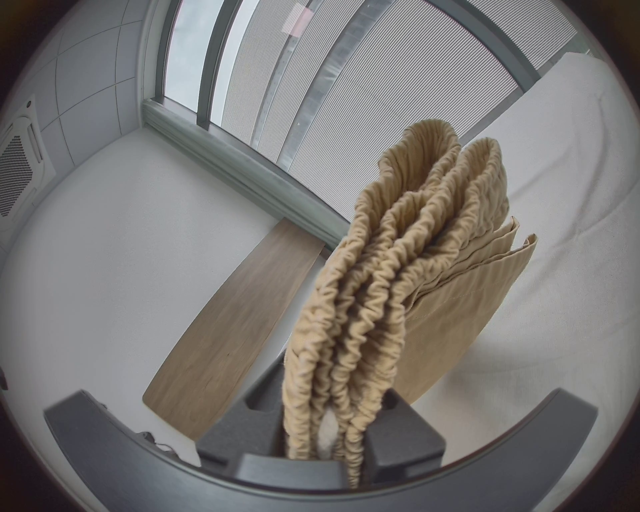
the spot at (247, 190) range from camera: 122.5 centimeters.
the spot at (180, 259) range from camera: 89.4 centimeters.
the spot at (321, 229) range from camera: 123.7 centimeters.
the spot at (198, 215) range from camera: 106.3 centimeters.
